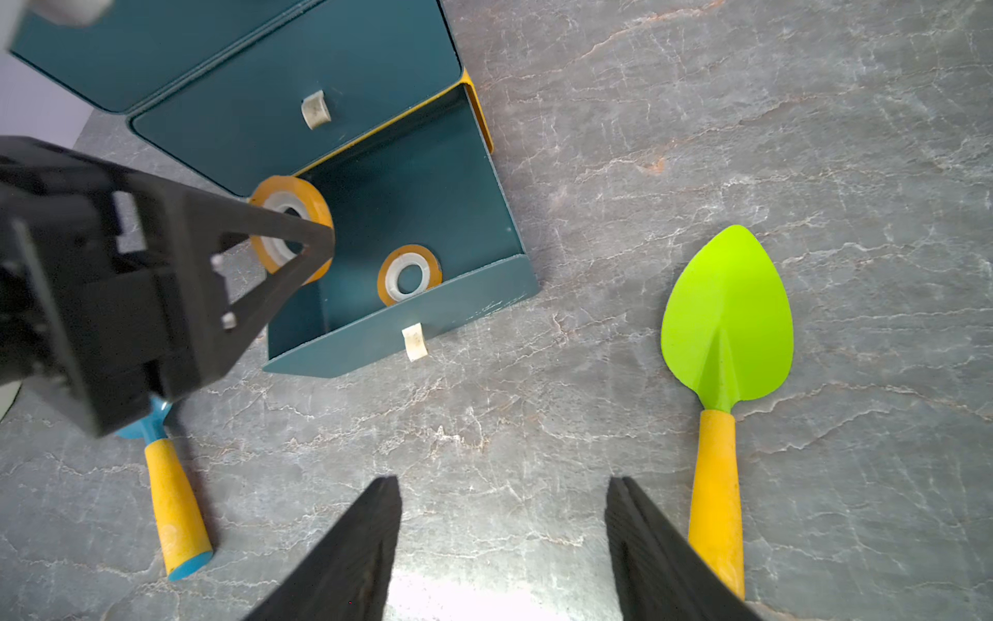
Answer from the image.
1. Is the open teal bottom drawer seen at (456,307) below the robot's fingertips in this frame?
nope
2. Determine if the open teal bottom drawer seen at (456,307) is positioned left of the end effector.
yep
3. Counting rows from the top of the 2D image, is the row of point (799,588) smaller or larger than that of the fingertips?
larger
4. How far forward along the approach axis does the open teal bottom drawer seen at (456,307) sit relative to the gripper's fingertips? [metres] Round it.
0.15 metres
